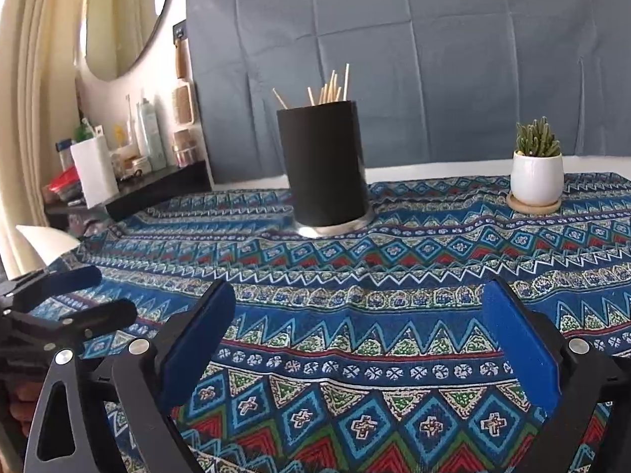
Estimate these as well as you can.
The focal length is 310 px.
Operator: After a horizontal flip (left swapped with right), which half of the image would the potted cactus be in, right or left?
Robot: left
Operator: Measured horizontally, which side edge of the photo is a longer distance from the potted cactus: left or right?
Robot: left
